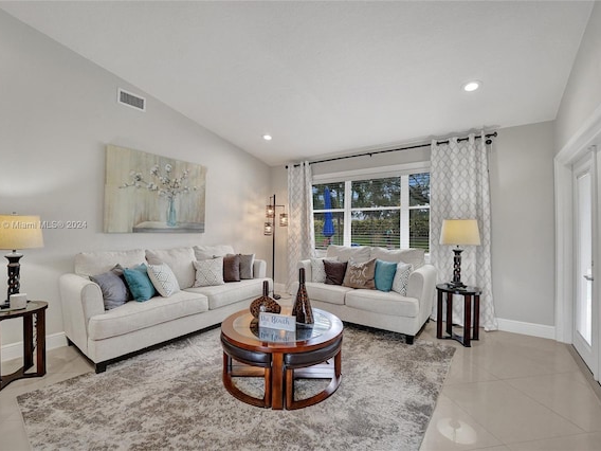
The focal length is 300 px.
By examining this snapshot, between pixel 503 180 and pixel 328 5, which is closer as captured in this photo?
pixel 328 5

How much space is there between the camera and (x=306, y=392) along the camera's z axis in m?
2.28

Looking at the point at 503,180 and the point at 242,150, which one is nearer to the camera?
the point at 503,180

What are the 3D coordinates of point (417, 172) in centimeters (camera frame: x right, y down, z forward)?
(171, -78, 447)

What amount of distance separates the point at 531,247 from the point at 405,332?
6.16ft

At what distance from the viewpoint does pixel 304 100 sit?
3.66 metres

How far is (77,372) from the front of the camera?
252cm

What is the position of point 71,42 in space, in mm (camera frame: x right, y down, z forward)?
(-2382, -1894, 3029)

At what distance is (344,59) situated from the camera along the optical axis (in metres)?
2.88

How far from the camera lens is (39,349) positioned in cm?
243

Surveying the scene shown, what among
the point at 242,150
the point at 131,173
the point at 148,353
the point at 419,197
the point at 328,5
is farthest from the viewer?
the point at 242,150

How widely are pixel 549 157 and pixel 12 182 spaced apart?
5.67 meters

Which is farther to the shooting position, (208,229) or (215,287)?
(208,229)

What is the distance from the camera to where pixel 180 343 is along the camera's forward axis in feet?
10.4

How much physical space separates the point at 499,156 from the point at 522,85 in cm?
99

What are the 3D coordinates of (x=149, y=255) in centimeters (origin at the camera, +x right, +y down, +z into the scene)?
(-186, 37, 362)

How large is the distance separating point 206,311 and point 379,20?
130 inches

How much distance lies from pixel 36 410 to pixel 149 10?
3.23 m

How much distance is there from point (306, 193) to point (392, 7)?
3.32m

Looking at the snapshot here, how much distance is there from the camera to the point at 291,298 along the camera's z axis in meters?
5.00

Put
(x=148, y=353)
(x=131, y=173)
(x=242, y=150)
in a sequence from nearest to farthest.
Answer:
(x=148, y=353)
(x=131, y=173)
(x=242, y=150)

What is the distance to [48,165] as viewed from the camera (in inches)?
117

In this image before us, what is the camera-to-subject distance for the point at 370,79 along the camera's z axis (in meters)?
3.14
